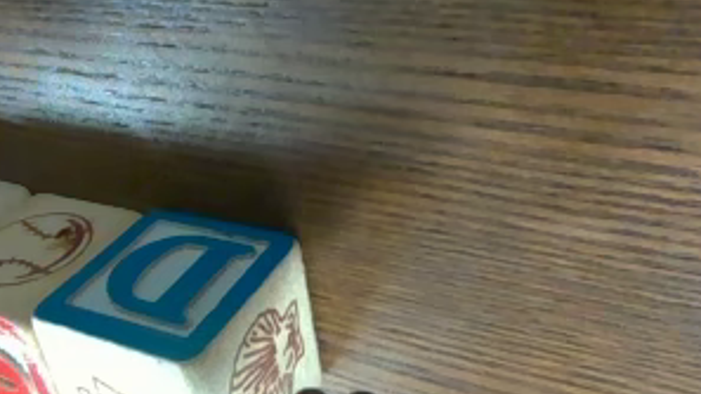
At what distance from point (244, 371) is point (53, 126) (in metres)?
0.058

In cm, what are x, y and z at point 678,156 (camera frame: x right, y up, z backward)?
(3.7, 0.5, -8.8)

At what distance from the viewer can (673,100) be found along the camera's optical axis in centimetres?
8.5

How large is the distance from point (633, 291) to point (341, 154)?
0.141 ft

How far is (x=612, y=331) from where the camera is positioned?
0.343 feet

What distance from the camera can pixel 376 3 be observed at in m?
0.094

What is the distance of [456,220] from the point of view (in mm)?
106

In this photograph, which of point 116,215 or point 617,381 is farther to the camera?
point 116,215

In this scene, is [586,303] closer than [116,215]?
Yes

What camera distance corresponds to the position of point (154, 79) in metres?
0.117

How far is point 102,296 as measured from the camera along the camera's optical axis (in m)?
0.112

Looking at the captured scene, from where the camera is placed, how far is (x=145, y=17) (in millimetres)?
112

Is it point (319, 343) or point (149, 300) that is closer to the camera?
point (149, 300)

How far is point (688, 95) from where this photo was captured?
8.4 centimetres

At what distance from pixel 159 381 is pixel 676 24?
7.7 cm

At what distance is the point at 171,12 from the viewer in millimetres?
109

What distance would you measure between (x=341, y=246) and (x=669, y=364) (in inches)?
1.90

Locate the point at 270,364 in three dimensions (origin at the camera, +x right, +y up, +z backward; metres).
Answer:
(-0.012, -0.025, -0.117)

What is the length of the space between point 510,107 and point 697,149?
0.021m

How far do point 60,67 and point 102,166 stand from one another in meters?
0.019

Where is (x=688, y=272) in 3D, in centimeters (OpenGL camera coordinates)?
(4.1, -0.9, -9.5)
